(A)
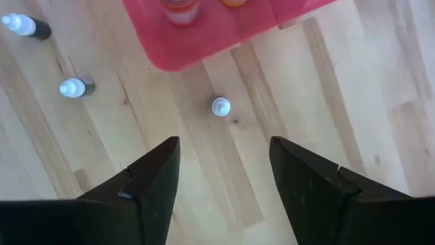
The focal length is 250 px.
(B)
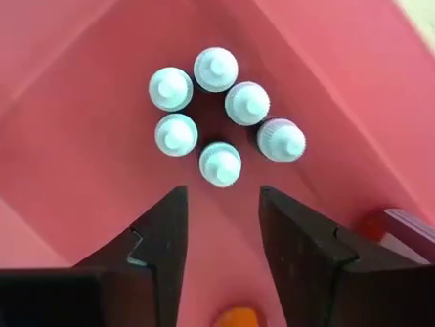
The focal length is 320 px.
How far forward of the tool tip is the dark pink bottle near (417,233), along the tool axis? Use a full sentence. Measured along the approach axis, the fingertips are short of the dark pink bottle near (417,233) by 2.4 centimeters.
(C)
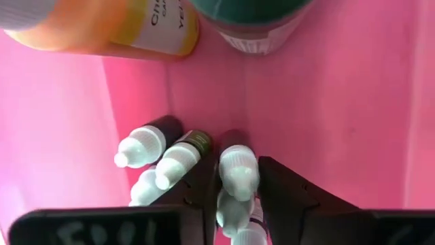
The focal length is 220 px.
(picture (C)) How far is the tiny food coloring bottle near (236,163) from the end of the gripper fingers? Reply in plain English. Distance from the fingertips to the tiny food coloring bottle near (236,163): 2.3 centimeters.
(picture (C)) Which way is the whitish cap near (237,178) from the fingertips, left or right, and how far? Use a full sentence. The lateral shift required before the jaws line up with the whitish cap near (237,178) is 0.3 centimeters left.
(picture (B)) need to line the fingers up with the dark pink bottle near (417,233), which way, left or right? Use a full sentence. To reach the dark pink bottle near (417,233), the hand has to go right.
